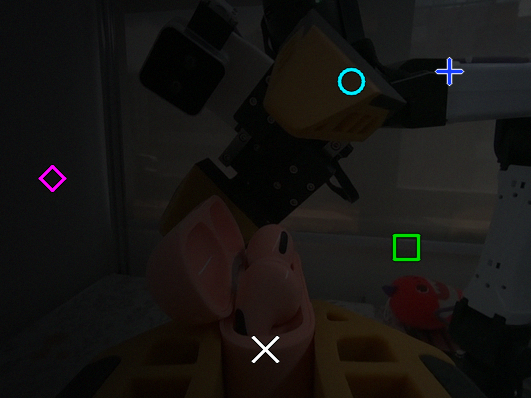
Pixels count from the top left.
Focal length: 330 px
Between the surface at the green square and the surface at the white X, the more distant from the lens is the surface at the green square.
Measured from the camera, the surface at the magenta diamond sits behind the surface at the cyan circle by 57.2 centimetres.
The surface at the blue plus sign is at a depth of 27.6 centimetres.
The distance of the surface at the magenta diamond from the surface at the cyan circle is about 74.4 centimetres.
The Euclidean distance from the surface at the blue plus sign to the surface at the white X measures 29.8 centimetres.
